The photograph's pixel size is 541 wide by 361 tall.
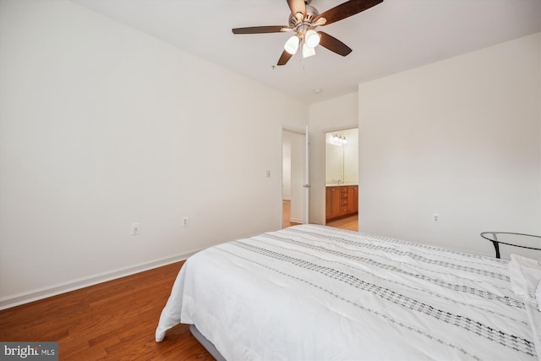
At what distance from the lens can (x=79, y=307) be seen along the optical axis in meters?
1.74

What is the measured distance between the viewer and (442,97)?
9.66 ft

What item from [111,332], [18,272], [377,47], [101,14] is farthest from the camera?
[377,47]

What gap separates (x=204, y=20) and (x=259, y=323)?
8.48ft

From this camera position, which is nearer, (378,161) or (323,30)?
(323,30)

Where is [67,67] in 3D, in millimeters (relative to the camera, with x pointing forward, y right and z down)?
(1962, -1791, -998)

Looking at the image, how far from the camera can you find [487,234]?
2.14 m

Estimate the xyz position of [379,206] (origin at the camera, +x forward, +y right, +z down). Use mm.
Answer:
(3496, 1706, 411)

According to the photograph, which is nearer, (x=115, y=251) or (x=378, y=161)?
(x=115, y=251)

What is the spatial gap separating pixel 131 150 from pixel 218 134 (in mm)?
1107

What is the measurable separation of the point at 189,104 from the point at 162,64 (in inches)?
19.6

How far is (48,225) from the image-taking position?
6.22 feet

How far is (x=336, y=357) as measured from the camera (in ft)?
2.23

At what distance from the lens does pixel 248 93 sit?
346 cm

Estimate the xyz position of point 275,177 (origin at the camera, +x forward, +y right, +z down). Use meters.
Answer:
(3.93, 0.08, -0.06)

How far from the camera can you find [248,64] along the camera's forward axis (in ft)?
10.0

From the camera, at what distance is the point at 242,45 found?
2.59 meters

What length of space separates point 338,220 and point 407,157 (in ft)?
8.39

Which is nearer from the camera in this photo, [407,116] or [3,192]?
[3,192]

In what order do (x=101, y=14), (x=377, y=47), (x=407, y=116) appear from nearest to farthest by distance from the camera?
(x=101, y=14) → (x=377, y=47) → (x=407, y=116)

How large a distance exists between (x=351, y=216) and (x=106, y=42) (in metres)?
5.71

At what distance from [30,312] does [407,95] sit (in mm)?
4661

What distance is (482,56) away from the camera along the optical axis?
269 centimetres
